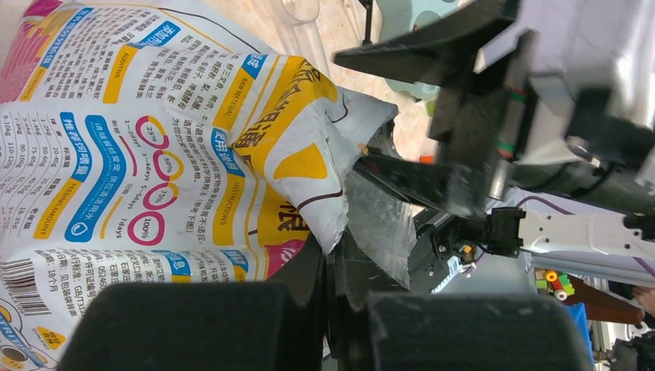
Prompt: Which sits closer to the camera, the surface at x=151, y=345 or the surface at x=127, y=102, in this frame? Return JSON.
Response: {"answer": "surface at x=151, y=345"}

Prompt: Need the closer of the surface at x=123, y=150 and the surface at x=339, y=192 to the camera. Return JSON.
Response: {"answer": "surface at x=339, y=192"}

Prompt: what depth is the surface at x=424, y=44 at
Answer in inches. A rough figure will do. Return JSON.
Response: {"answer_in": 7}

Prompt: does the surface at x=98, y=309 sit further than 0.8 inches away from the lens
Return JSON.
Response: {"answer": true}

